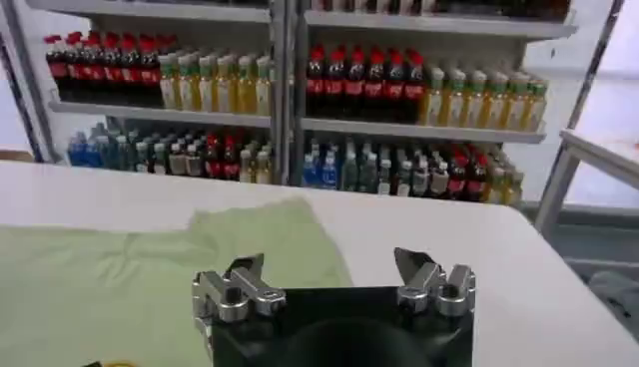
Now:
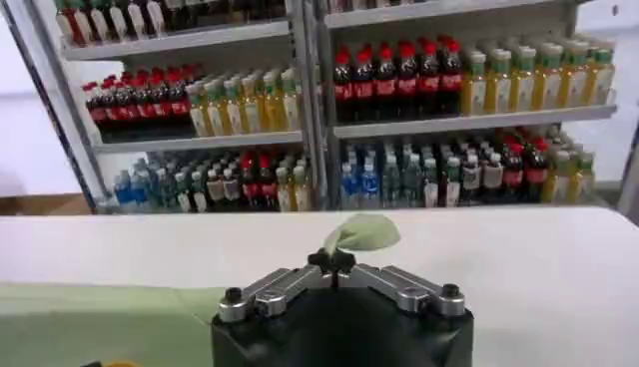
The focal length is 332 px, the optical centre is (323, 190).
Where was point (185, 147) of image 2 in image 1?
[149, 117]
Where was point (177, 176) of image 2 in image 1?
[138, 145]
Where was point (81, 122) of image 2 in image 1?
[32, 74]
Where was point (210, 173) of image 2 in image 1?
[173, 146]
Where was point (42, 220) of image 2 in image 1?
[1, 164]
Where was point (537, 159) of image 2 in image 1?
[478, 172]
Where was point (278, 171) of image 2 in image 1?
[242, 153]
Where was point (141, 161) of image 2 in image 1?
[100, 125]
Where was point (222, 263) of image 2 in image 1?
[188, 217]
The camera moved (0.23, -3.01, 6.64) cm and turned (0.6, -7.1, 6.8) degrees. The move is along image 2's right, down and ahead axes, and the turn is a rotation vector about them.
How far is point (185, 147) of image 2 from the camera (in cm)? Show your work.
In image 1: (149, 117)
Lens distortion: small
Without the rotation = (149, 117) rotated by (-0.6, 7.1, -6.8) degrees = (192, 142)
Parallax in x = 192 - 185 = 7 px, too small to triangulate
Depth ≈ 125.6 cm
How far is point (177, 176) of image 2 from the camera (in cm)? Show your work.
In image 1: (138, 145)
Lens distortion: small
Without the rotation = (138, 145) rotated by (-0.6, 7.1, -6.8) degrees = (185, 170)
Parallax in x = 185 - 177 = 8 px, too small to triangulate
Depth ≈ 134.8 cm
